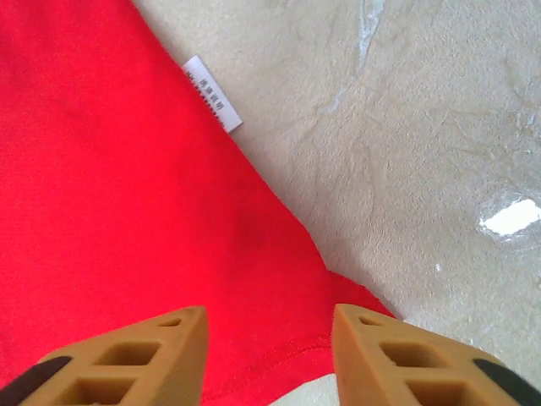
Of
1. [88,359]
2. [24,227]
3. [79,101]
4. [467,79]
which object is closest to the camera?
[88,359]

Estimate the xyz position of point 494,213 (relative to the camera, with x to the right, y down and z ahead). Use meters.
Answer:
(0.072, 0.004, 0.106)

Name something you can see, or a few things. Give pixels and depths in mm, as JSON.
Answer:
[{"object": "hem", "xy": [279, 354], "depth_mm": 133}, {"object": "small pale tag", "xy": [214, 93], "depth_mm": 124}]

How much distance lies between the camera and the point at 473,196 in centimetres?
10.7

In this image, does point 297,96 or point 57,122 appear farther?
point 57,122

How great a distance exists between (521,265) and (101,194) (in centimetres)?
16.0

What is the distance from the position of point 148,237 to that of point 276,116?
74mm

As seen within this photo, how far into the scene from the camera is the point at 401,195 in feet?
0.370

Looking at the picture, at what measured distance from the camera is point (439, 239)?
11.2 centimetres

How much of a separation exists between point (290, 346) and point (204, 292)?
0.041 metres

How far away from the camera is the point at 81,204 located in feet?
0.484

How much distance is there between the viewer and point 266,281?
130 mm

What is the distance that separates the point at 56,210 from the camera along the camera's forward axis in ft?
0.499

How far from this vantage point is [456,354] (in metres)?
0.065

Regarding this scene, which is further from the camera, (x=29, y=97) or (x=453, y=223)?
(x=29, y=97)

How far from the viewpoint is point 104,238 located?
0.148 m

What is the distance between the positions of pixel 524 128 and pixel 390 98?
40mm

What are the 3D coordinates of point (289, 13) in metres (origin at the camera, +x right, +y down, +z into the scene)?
(0.007, -0.062, 0.111)
